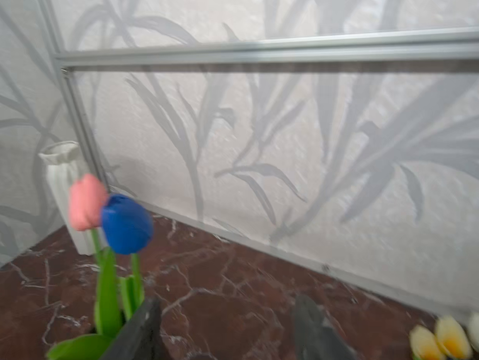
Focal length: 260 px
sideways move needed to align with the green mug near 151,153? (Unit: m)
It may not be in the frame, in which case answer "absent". absent
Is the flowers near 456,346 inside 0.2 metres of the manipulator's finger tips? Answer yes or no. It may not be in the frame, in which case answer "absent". no
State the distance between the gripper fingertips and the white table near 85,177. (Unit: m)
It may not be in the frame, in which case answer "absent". absent
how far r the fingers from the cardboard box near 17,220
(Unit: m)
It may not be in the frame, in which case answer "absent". absent
